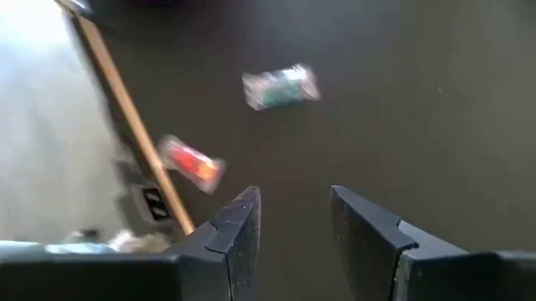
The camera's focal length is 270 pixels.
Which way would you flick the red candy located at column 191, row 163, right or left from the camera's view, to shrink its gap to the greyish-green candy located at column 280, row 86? right
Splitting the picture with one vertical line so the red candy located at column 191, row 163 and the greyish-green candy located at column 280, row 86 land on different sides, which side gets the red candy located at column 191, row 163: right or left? left
